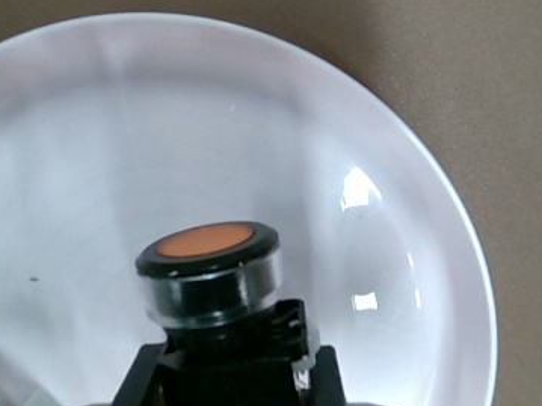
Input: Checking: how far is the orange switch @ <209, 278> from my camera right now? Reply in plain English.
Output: Along the camera's viewing axis, the orange switch @ <209, 278> is 0.127 metres out.
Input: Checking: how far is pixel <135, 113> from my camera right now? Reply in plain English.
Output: Along the camera's viewing axis, pixel <135, 113> is 0.159 metres out.
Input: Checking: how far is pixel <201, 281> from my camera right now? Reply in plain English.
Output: Along the camera's viewing axis, pixel <201, 281> is 0.127 metres out.
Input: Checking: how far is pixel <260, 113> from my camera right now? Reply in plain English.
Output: Along the camera's viewing axis, pixel <260, 113> is 0.158 metres out.
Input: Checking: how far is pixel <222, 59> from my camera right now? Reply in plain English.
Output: Along the camera's viewing axis, pixel <222, 59> is 0.152 metres out.
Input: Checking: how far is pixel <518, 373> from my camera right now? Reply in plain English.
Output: Along the camera's viewing axis, pixel <518, 373> is 0.181 metres out.
